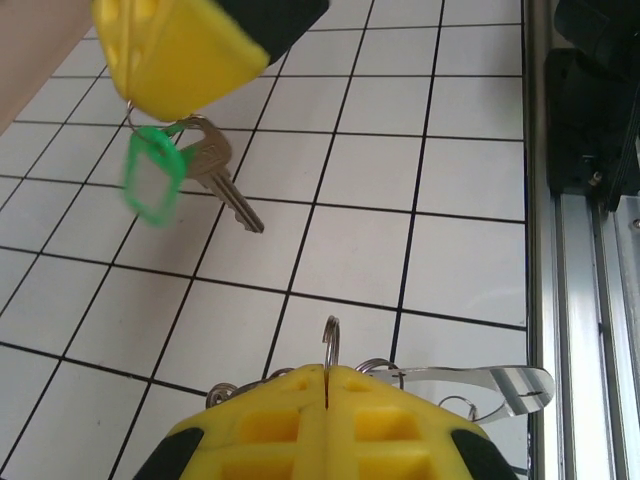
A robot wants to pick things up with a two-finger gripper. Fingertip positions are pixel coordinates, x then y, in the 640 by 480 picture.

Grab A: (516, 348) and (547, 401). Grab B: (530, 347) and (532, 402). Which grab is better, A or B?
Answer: B

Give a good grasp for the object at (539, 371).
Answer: [[524, 352], [530, 398]]

